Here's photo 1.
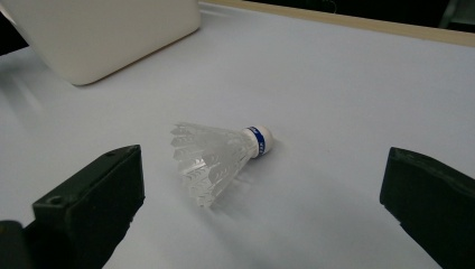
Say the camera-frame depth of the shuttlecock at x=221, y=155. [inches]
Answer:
6.5 inches, roughly.
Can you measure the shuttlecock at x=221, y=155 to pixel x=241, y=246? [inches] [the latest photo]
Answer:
Approximately 2.4 inches.
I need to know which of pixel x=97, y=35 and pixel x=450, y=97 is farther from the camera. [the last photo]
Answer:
I'd go with pixel x=97, y=35.
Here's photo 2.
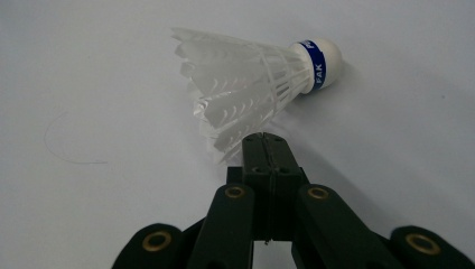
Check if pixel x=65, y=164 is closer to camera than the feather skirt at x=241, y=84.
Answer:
no
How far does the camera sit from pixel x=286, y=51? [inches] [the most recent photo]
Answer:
Approximately 3.7 inches.
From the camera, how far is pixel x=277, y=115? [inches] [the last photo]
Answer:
5.1 inches.
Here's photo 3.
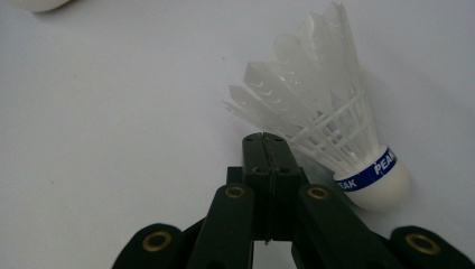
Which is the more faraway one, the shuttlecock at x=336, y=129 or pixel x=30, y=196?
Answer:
Pixel x=30, y=196 is farther.
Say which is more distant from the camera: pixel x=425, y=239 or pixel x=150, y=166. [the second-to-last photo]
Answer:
Pixel x=150, y=166 lies farther out.
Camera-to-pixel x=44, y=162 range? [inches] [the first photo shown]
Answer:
It's about 9.6 inches away.
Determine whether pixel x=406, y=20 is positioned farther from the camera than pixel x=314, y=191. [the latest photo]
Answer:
yes
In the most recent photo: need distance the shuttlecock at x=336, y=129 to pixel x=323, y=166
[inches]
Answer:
Roughly 0.7 inches in a straight line.
